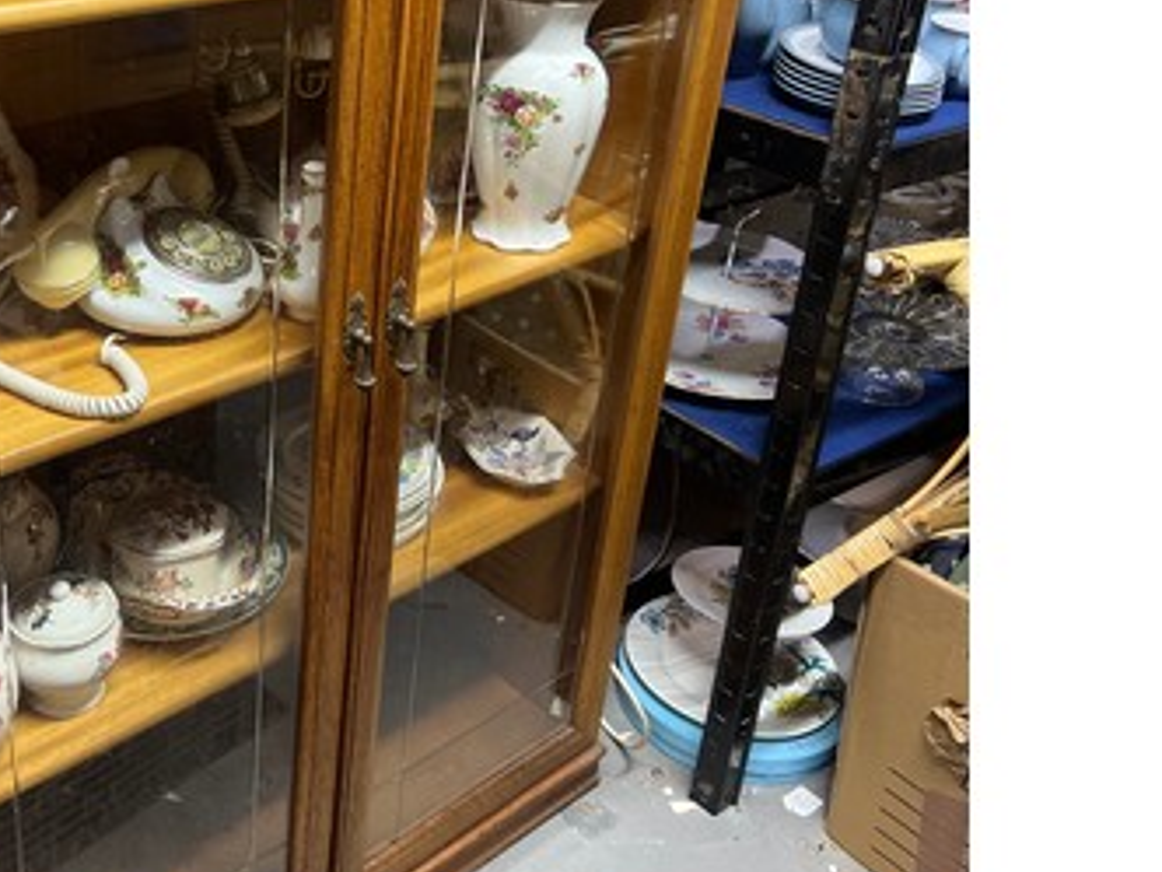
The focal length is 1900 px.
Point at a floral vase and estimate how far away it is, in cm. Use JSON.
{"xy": [537, 113], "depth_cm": 165.3}
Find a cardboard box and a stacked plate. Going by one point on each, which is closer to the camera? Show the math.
Cardboard box: at (908, 744), depth ~ 192.0 cm
Stacked plate: at (691, 674), depth ~ 214.8 cm
Depths: 192.0 < 214.8
Closer: cardboard box
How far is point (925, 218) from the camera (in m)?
2.188
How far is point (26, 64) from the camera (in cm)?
147.7
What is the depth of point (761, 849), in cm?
201.3
